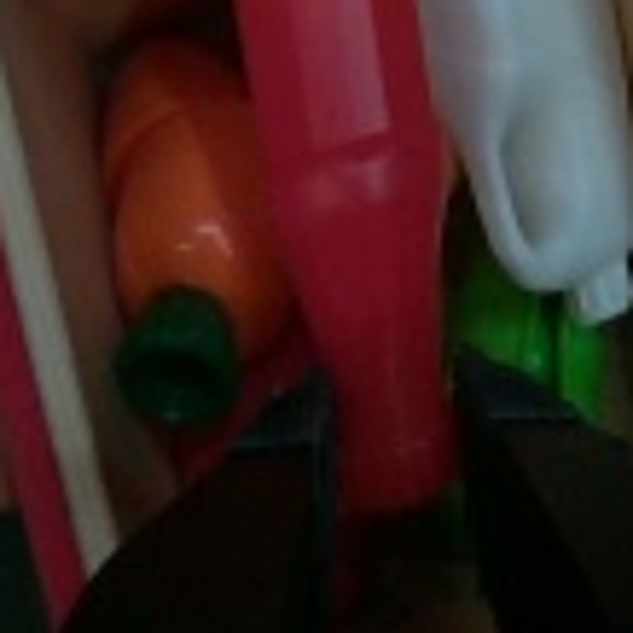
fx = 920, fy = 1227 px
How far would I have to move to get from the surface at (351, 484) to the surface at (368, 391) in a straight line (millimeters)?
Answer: Straight line: 11 millimeters.
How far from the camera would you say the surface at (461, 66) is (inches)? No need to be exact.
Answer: Maybe 6 inches.
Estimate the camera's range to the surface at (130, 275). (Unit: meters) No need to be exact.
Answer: I'd say 0.16 meters.
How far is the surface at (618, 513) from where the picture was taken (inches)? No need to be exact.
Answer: The surface at (618, 513) sits about 4 inches away.
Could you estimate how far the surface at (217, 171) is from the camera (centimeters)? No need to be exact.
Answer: 16 centimeters, roughly.
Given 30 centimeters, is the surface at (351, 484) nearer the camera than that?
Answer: Yes
